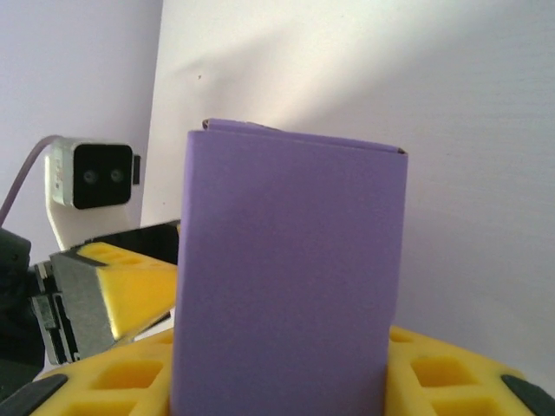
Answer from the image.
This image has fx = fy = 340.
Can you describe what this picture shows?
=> A purple box sits between two yellow gripper fingers in front of a pale surface, with another black and yellow gripper and a small camera-like device on the left.
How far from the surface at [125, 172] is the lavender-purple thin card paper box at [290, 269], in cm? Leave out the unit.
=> 20.7
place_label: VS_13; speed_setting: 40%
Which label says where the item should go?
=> VS_13
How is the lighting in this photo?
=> The light is uneven, with a bright patch and soft shadows on the pale surface.
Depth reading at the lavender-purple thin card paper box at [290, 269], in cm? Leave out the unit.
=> 6.2
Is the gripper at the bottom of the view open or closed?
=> It is partly open, with its fingers apart on either side of an object.
